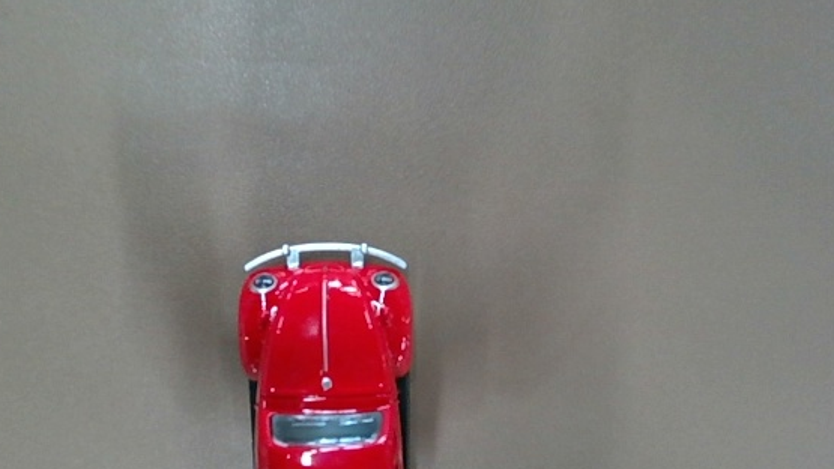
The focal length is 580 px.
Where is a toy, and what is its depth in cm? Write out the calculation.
Pixel: (323, 323)
Opposite edges: (254, 443), (403, 443)
Size in pixels = 403 - 254 = 149 px
Real size ≈ 3.6 cm
Depth = focal length * real size / size in pixels = 580 * 3.6 / 149 = 14.0 cm
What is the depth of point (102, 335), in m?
0.165
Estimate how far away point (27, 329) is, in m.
0.163
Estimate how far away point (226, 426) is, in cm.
17.0
